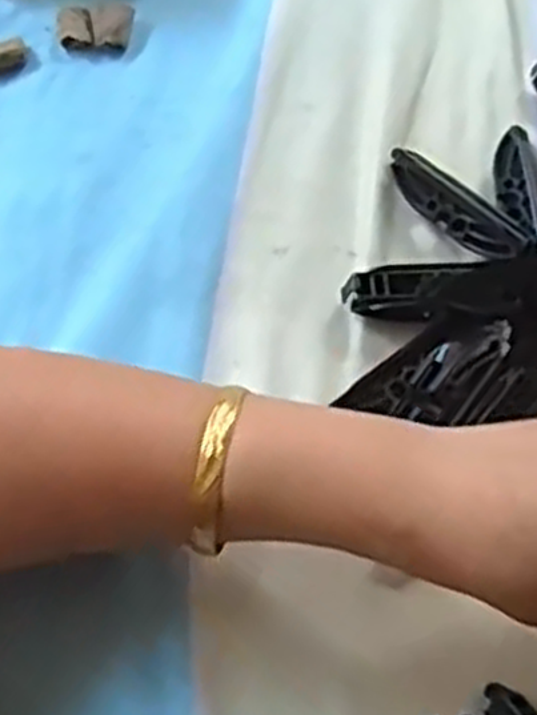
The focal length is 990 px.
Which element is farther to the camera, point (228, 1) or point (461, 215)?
point (228, 1)

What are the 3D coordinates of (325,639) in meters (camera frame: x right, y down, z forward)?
(0.019, 0.095, 0.354)

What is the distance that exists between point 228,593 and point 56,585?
0.061m

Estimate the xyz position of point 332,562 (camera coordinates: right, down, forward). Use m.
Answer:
(0.022, 0.072, 0.363)

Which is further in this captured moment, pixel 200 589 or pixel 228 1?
pixel 228 1

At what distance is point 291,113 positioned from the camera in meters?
0.461

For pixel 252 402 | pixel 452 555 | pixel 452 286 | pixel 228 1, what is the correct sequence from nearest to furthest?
pixel 452 555 → pixel 252 402 → pixel 452 286 → pixel 228 1

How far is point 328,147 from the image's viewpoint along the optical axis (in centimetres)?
45.5

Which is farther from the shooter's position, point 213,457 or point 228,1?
point 228,1

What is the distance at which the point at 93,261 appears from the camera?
42.1cm

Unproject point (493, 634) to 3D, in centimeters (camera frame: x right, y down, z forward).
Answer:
(7.6, 9.3, 35.9)

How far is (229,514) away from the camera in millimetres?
305

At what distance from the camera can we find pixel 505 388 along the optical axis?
371 mm

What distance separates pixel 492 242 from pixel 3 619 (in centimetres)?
23.6

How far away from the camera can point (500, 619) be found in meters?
0.360

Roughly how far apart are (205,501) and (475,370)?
122 mm

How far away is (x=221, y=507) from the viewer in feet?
1.002

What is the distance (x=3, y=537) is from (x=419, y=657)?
0.481ft

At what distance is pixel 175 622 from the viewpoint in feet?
1.142

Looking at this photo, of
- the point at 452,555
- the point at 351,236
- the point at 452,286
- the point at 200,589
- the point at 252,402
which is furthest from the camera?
the point at 351,236

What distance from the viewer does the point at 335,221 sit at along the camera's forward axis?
0.436 meters

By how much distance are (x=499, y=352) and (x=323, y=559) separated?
0.099m
